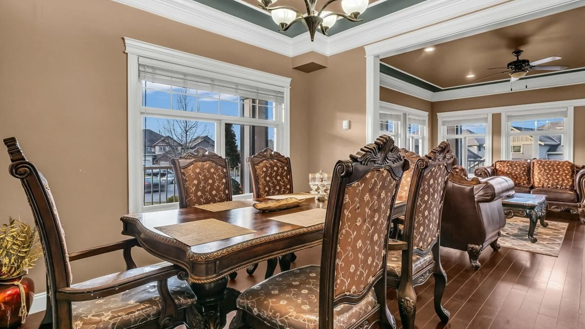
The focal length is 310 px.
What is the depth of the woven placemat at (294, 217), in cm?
181.9
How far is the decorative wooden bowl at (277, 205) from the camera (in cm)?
205.3
